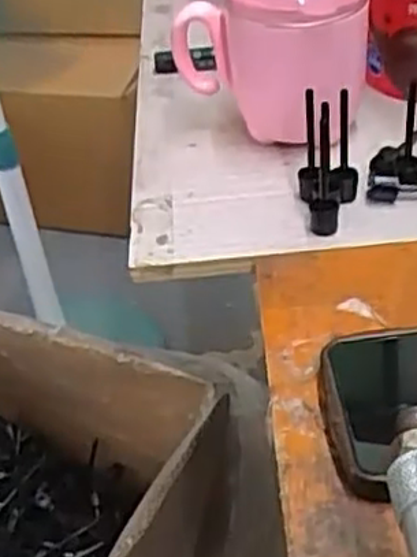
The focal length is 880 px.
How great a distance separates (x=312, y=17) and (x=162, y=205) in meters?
0.128

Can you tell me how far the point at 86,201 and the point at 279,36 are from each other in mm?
1285

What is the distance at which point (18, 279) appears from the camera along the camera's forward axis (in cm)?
180.1

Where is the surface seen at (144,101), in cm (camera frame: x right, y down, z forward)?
(-4.4, -12.1, 61.0)

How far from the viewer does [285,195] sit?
0.487m

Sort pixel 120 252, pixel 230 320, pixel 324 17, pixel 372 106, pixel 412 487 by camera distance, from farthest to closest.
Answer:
1. pixel 120 252
2. pixel 230 320
3. pixel 372 106
4. pixel 324 17
5. pixel 412 487

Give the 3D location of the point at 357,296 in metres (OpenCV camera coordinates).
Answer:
(0.070, 0.008, 0.410)

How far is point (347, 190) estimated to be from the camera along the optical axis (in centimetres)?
46.5

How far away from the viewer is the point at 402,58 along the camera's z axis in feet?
1.786

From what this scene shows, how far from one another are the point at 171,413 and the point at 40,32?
1.190m

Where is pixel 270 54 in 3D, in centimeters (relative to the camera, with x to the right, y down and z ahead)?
(3.5, -12.6, 49.5)

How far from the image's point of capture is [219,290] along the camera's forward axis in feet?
4.715

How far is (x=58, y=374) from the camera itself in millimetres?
885

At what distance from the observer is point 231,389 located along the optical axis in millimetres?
760

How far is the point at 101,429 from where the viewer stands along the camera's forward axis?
0.925 metres

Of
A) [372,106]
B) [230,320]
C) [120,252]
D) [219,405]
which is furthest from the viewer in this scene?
[120,252]

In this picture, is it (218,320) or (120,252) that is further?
(120,252)

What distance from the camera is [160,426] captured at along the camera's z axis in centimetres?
85.4

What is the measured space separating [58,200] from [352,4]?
1.338 metres

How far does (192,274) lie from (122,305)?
110.1 cm

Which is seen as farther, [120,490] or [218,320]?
[218,320]

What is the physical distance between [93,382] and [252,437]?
0.620 feet
